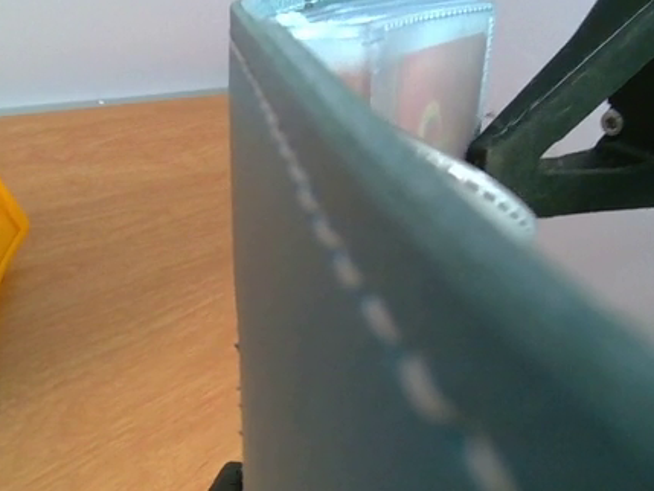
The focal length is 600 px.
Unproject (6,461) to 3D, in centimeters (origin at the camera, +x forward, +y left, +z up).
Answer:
(35.8, 20.7, -13.9)

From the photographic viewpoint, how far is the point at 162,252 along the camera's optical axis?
569 mm

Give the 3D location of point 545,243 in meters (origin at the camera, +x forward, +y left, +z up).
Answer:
(0.780, -0.272, 0.002)

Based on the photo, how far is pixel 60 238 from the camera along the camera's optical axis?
1.715 feet

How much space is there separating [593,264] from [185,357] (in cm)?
51.6

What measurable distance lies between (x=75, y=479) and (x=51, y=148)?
1.231 ft

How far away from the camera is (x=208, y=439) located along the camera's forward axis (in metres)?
0.440

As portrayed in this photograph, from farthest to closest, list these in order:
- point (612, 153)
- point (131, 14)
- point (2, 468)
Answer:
point (131, 14), point (2, 468), point (612, 153)

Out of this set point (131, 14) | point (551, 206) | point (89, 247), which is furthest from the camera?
point (131, 14)

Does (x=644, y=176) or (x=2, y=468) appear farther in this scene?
(x=2, y=468)

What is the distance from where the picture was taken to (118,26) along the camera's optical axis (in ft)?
2.306

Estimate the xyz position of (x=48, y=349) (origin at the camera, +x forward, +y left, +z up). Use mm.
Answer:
(432, 213, -79)

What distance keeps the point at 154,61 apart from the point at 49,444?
0.552m

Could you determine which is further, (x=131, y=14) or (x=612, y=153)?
(x=131, y=14)

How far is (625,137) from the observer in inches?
6.07

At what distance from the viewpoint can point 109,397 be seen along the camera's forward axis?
0.427 meters

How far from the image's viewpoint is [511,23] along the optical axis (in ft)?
2.435

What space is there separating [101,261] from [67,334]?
9.2 centimetres

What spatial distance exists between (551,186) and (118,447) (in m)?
0.368

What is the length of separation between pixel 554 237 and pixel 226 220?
40.9 centimetres

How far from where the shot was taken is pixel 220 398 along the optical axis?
47.4 cm

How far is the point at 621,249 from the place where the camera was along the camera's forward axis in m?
0.729

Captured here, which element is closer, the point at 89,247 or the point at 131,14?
the point at 89,247
